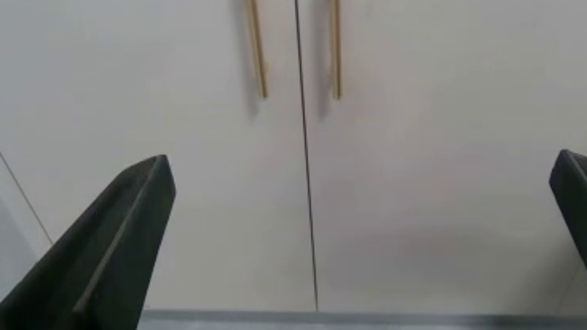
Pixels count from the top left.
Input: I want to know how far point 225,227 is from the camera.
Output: 77.1 cm.
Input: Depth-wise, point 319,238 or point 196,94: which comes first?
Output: Point 196,94.
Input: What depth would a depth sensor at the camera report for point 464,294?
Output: 84.5 cm.
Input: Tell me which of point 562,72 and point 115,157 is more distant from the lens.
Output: Point 115,157.
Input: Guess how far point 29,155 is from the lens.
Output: 69.8 cm.
